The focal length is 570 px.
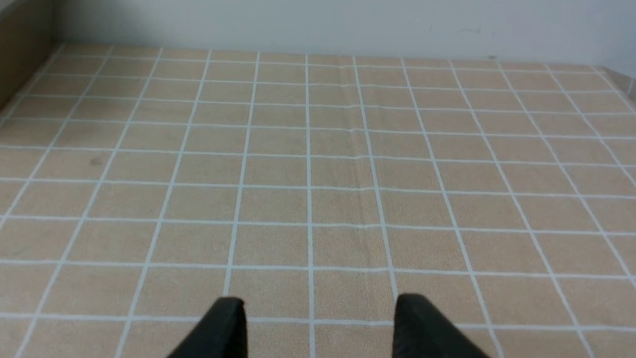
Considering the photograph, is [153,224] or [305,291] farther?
[153,224]

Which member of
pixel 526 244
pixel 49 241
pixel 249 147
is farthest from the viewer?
pixel 249 147

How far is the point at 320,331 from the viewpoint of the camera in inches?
11.81

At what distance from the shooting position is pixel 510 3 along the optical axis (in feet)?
1.858

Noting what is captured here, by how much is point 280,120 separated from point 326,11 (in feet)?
0.504

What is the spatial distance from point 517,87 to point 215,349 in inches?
20.47

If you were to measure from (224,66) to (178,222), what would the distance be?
0.233 m

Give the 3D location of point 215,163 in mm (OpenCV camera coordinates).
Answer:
(-76, -11, 420)

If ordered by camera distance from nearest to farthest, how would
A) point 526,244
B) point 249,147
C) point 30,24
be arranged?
point 526,244 → point 249,147 → point 30,24

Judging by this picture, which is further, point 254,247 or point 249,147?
point 249,147

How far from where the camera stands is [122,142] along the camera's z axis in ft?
1.425

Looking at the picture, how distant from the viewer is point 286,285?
0.325 m

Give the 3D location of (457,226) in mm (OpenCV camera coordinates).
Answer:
(92, 32, 378)

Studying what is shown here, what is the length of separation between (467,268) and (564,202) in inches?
4.34

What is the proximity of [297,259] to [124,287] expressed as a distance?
0.101 meters

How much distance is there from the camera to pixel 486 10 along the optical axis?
56.9 cm

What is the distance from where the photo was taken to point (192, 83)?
51.9 centimetres

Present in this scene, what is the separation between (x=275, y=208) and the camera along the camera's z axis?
0.382 m

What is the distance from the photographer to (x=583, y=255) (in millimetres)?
363

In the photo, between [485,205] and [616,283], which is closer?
[616,283]

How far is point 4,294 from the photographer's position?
30.8 centimetres

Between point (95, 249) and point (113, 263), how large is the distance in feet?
0.059

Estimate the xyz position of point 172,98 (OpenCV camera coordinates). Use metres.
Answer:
(-0.127, -0.071, 0.497)
